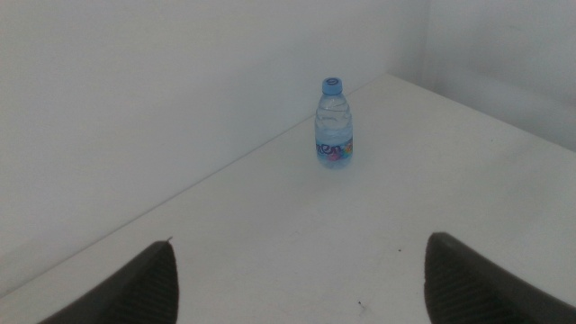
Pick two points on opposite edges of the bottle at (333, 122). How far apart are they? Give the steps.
Real span ≈ 5.9 cm
Edges: (315, 122), (351, 122)
Apparent span = 351 - 315 = 36 px
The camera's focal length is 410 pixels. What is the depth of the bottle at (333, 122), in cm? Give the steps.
Distance from the camera = focal length × real span / apparent span = 410 × 5.9 / 36 = 67.2 cm
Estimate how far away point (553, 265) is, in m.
0.545
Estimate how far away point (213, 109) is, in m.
0.689
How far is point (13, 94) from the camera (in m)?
0.483
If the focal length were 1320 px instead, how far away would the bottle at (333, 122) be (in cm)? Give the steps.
Distance from the camera = focal length × real span / apparent span = 1320 × 5.9 / 36 = 216.3 cm
